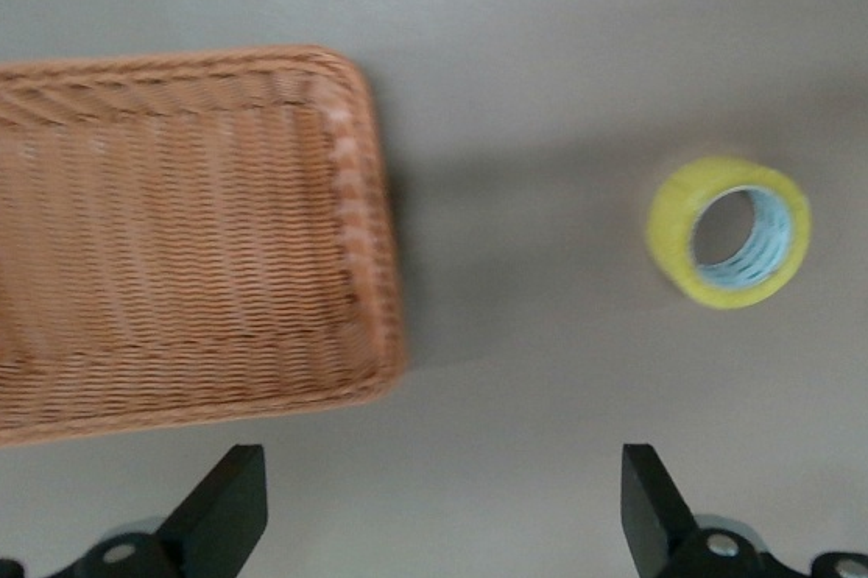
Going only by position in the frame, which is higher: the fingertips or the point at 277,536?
the fingertips
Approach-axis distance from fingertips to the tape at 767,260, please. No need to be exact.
305 mm
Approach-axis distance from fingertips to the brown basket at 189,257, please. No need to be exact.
279 mm
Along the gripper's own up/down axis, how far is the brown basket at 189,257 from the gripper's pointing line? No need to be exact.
17 mm up
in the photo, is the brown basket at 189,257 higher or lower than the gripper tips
higher
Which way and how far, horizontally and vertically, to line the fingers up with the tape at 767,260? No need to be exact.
230 mm right, 11 mm up
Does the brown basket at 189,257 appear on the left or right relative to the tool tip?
left
